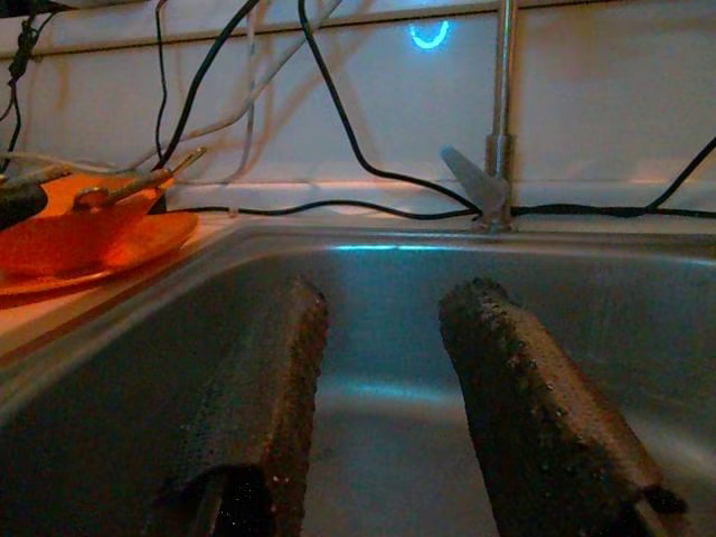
<question>Please identify which of the tap at (x=499, y=123) and the spot at (x=632, y=469) is nearest the camera.</question>
<answer>spot at (x=632, y=469)</answer>
<question>Has the spot at (x=603, y=209) got more than 300 millimetres of space between it and the camera? Return a boolean.</question>
<answer>True</answer>
<question>Need depth of the spot at (x=615, y=120) from the camera. (Unit: mm) A rough figure will do.</question>
<answer>394</answer>
